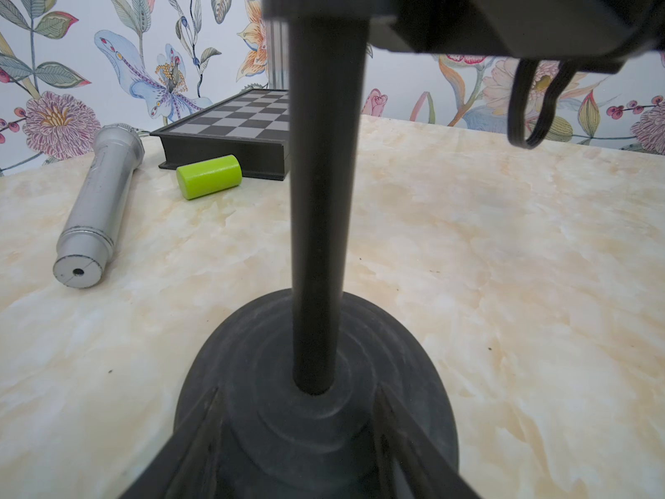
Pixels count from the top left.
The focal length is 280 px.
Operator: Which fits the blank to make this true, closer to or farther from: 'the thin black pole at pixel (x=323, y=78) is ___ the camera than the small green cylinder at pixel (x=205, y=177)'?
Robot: closer to
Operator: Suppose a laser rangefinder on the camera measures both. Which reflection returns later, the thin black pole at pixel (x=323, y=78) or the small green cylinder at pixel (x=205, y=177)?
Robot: the small green cylinder
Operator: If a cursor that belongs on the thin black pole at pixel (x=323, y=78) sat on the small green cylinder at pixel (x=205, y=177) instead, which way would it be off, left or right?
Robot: left
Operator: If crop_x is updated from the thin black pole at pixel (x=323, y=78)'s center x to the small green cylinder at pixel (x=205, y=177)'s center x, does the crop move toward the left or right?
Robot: left
